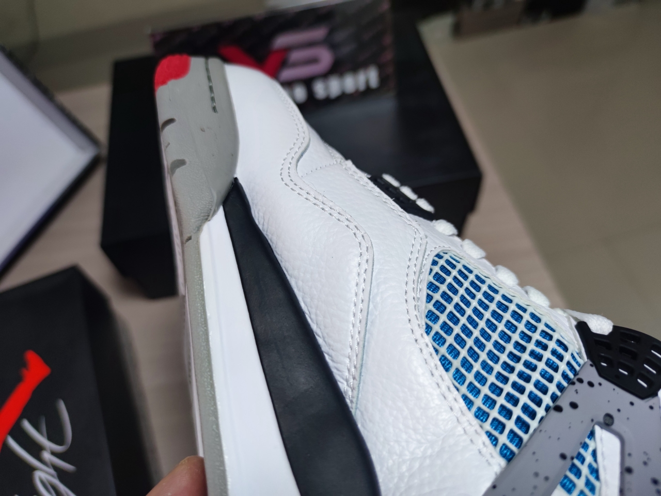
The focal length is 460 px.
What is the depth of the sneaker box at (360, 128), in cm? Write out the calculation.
Opposite edges: (101, 246), (475, 158)
Physical span ≈ 43.7 cm
Apparent span = √((475 − 101)² + (246 − 158)²) = 384 px
Depth = focal length × physical span ÷ apparent span = 460 × 43.7 ÷ 384 = 52.3 cm
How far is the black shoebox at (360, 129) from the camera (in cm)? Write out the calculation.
Opposite edges: (101, 245), (475, 157)
Physical span ≈ 43.7 cm
Apparent span = √((475 − 101)² + (245 − 157)²) = 384 px
Depth = focal length × physical span ÷ apparent span = 460 × 43.7 ÷ 384 = 52.3 cm
